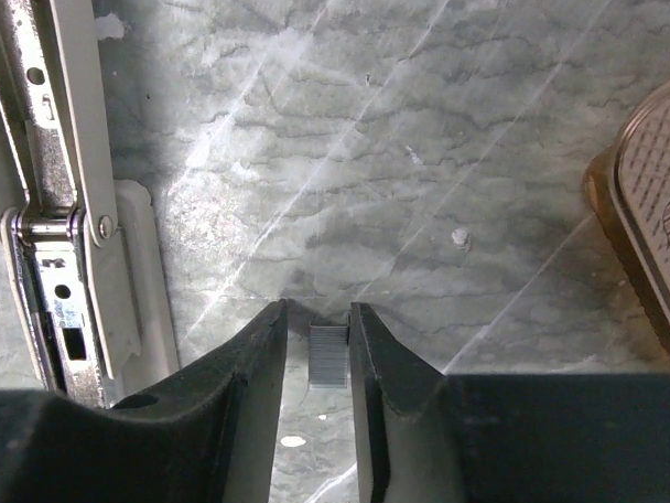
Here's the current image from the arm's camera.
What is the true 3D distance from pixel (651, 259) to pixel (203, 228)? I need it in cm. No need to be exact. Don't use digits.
Eleven centimetres.
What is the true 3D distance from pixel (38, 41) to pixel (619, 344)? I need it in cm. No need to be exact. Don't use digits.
Nineteen centimetres.
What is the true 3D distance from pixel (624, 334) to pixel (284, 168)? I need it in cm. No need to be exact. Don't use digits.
Thirteen centimetres.
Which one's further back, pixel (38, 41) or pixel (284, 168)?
Pixel (284, 168).
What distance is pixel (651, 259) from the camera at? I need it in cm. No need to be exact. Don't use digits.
Ten centimetres.
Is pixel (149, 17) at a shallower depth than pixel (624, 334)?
Yes.
